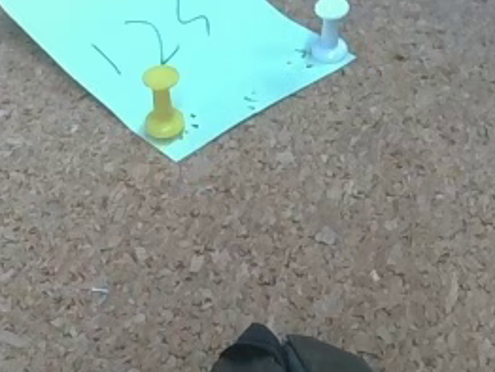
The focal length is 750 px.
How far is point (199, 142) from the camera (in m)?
0.140
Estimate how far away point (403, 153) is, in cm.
13.6
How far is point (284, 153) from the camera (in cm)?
13.7
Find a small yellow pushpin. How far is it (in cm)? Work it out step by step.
Position in the image: (165, 121)
Edges: (162, 65), (165, 140)
Apparent size = √((165 - 162)² + (140 - 65)²) = 75 px
Physical size ≈ 1.4 cm
Distance from the camera = focal length · physical size / apparent size = 750 · 1.4 / 75 = 14.0 cm
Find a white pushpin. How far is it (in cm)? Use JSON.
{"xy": [327, 46], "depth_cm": 15.6}
